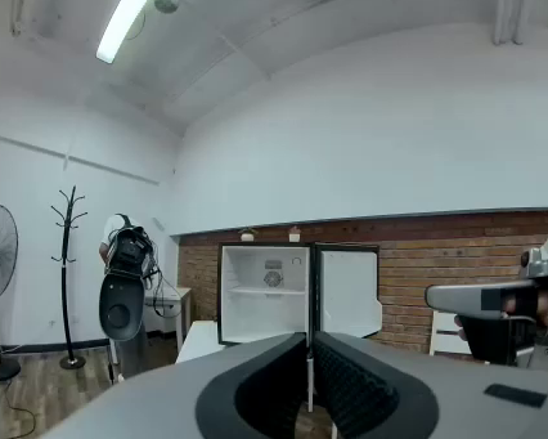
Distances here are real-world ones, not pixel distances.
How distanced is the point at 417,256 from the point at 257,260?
0.931m

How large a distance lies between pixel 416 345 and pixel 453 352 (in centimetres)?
22.9

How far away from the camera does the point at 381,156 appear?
1.066 m

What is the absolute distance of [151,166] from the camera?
2.532m

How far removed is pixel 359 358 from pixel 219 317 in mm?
841

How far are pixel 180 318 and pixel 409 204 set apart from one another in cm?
213.8

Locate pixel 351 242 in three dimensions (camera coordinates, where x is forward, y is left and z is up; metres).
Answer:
(1.209, -0.514, -0.150)

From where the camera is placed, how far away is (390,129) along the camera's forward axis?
1056 mm

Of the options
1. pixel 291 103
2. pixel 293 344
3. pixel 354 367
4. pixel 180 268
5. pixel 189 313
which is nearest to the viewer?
pixel 354 367

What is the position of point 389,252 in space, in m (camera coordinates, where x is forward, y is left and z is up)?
(1.048, -0.706, -0.199)

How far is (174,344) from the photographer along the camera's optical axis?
2.148 metres

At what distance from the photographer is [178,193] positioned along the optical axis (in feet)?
8.500

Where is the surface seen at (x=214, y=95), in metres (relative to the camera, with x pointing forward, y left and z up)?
(2.279, 0.787, 1.553)

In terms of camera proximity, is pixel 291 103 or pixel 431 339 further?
pixel 291 103

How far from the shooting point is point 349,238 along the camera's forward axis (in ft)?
4.017

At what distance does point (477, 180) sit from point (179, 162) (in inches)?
128.29

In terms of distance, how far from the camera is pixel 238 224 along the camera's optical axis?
172.3 cm

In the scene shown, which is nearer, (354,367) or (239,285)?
(354,367)

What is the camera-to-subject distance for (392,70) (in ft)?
3.618

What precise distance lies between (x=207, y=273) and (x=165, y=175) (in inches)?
62.20

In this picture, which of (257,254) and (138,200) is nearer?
(257,254)

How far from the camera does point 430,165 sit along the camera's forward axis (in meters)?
0.876

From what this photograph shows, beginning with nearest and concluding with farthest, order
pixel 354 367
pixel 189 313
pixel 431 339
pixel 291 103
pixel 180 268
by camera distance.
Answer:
pixel 354 367, pixel 431 339, pixel 291 103, pixel 189 313, pixel 180 268
